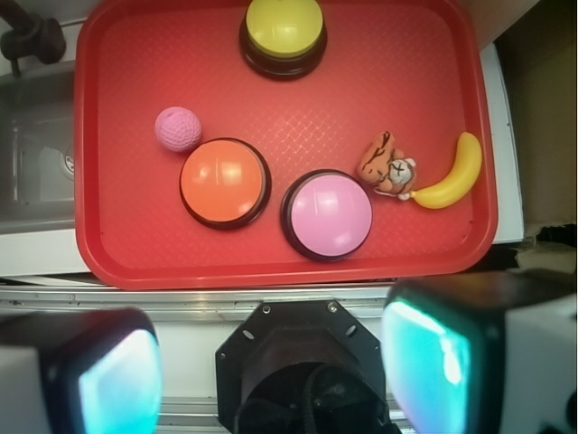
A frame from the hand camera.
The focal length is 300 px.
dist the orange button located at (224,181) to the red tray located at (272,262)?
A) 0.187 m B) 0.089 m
B

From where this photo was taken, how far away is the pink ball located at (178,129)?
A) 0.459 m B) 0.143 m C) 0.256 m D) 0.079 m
C

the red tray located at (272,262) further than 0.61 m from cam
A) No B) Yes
A

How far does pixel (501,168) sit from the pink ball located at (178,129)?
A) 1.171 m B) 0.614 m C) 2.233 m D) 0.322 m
D

